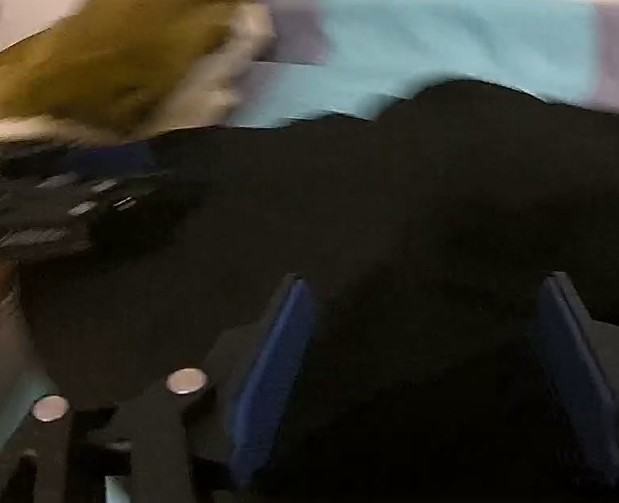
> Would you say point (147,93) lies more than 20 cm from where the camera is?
Yes.
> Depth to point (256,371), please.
9.1 cm.
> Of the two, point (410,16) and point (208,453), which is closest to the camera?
Point (208,453).
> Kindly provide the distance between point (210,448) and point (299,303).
5.1 cm.
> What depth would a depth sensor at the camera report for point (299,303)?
11.9 cm.
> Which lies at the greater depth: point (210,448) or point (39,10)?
Point (39,10).
